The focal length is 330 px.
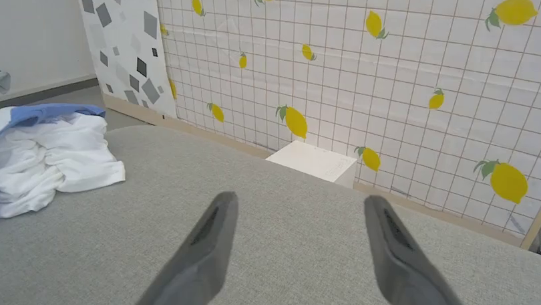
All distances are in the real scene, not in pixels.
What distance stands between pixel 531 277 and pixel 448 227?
94 millimetres

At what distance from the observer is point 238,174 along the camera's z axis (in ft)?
1.506

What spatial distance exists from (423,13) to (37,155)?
2.497ft

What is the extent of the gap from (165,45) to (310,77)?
618mm

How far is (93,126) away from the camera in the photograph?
46.2 centimetres

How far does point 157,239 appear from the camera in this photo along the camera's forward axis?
335 millimetres

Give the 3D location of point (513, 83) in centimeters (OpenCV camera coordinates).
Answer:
(50.9, -14.4, 66.5)

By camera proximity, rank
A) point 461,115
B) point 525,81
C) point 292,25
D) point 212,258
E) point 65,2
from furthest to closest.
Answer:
point 65,2 > point 292,25 > point 461,115 > point 525,81 > point 212,258

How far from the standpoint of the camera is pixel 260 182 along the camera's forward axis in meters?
0.439

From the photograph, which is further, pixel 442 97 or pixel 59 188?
pixel 442 97

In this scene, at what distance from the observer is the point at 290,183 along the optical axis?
1.440ft

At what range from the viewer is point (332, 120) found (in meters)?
0.960

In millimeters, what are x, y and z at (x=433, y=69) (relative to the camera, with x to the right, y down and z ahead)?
(378, -190, 750)

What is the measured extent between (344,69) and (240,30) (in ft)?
1.186

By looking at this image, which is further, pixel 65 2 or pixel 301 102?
pixel 65 2

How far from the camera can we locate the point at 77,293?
10.90 inches

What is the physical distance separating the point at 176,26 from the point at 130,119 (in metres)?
0.574

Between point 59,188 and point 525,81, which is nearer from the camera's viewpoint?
point 59,188

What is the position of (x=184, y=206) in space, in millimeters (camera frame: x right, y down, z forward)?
(-98, 63, 385)

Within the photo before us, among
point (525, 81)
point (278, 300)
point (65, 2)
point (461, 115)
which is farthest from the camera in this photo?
point (65, 2)

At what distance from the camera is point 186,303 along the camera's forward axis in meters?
0.076

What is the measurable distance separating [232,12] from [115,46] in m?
0.676

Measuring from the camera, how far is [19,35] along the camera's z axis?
1681 mm
